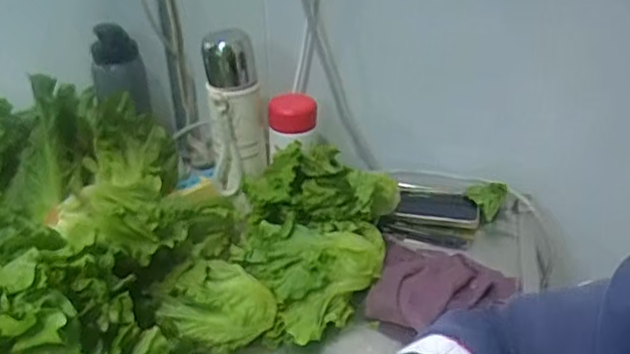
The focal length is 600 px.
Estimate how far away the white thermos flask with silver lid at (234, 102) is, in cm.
78.5
